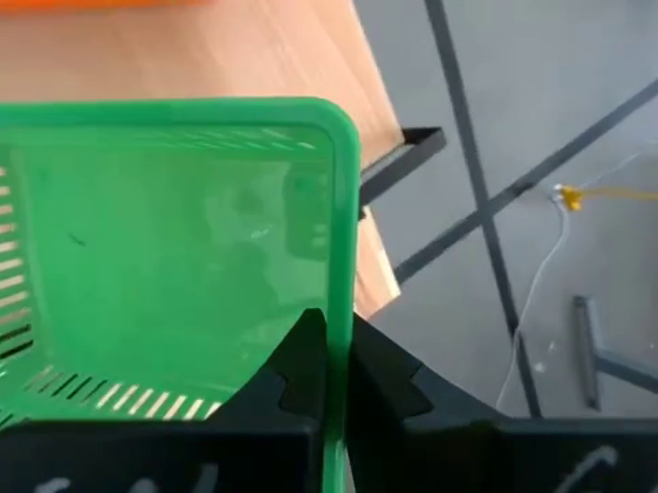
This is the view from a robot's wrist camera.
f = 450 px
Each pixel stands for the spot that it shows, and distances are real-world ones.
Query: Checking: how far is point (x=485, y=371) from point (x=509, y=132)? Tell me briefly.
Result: Just about 1.04 meters.
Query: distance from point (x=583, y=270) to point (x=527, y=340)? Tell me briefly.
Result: Roughly 0.48 meters.
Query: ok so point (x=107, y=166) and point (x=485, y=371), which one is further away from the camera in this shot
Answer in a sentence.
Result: Point (x=485, y=371) is the farther one.
